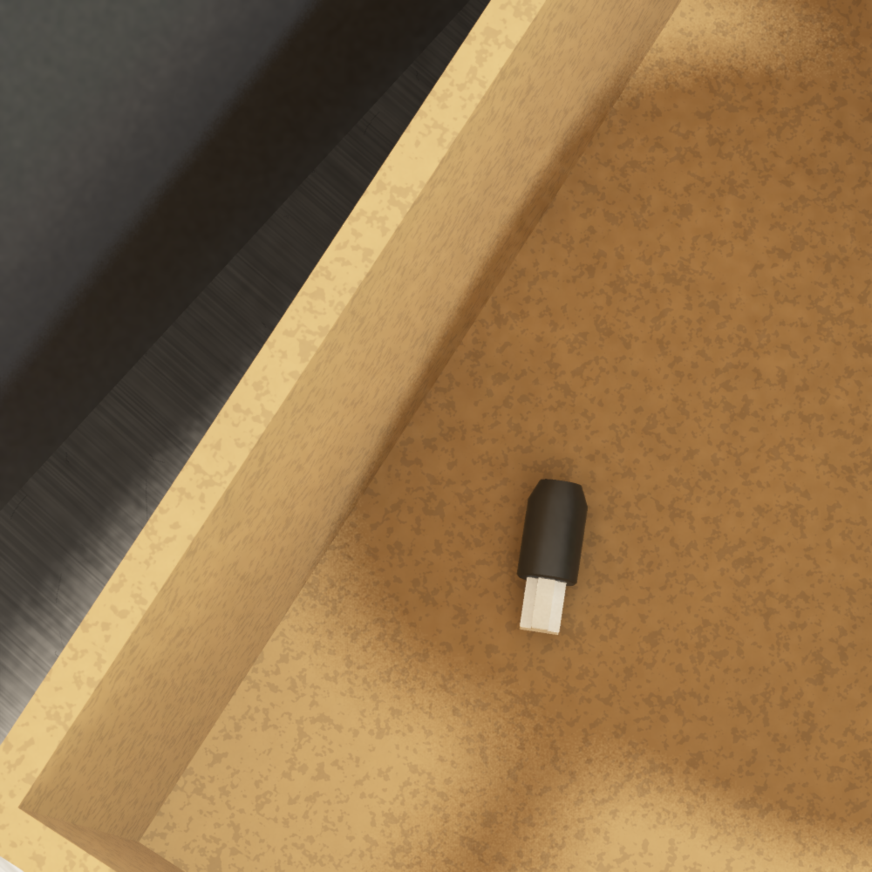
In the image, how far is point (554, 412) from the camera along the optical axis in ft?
2.632

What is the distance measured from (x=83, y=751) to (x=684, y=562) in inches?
9.76

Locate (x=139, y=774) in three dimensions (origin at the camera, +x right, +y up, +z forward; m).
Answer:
(-0.078, -0.089, 0.704)

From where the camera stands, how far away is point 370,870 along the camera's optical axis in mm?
778

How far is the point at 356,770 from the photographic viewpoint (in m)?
0.783

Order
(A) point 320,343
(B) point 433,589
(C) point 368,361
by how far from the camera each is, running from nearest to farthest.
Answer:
(A) point 320,343 < (C) point 368,361 < (B) point 433,589

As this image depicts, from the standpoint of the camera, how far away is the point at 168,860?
2.555 feet

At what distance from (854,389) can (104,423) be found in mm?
226

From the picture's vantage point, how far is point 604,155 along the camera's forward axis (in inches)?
32.15

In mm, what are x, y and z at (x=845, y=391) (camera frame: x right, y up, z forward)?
(123, 14, 803)

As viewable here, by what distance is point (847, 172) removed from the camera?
0.815 meters

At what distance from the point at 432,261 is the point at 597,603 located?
16.6cm

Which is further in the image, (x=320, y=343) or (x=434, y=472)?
(x=434, y=472)

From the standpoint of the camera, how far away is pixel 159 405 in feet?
2.647

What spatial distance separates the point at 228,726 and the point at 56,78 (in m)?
0.265

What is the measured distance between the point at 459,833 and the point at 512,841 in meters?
0.015

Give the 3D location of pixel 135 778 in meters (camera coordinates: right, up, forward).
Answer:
(-0.079, -0.090, 0.701)

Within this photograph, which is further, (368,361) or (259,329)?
(259,329)

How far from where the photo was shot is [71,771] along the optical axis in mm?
603

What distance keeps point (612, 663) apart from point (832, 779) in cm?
7.2

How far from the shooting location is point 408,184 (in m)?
0.591

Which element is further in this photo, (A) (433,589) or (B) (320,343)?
(A) (433,589)

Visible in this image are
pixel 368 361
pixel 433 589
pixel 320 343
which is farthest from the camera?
pixel 433 589
